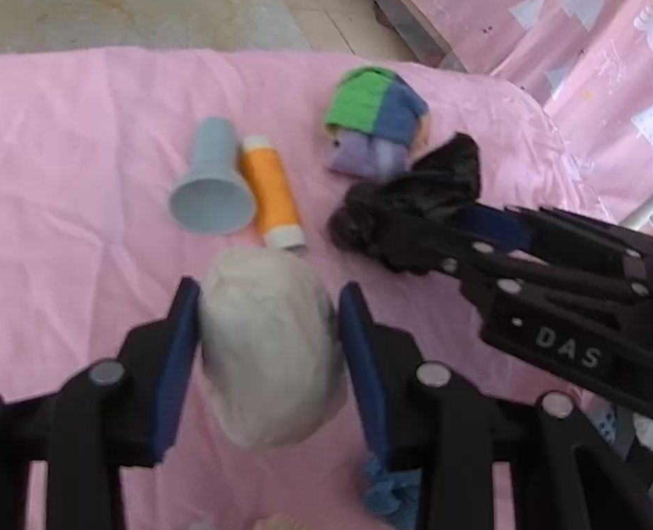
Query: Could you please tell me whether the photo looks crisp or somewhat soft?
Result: The photo looks somewhat soft, with fine details slightly blurred.
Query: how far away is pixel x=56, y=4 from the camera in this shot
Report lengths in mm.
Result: Approximately 1082 mm.
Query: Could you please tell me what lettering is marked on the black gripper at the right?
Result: The letters "DAS" are marked on it in a light colour.
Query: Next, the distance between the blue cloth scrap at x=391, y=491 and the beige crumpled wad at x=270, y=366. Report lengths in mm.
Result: Best guess: 78 mm.
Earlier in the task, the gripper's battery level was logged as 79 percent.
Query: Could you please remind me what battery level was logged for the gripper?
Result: The gripper's battery level was logged as 79 percent.
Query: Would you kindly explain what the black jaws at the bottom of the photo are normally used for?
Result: They are normally used for gripping and holding objects.
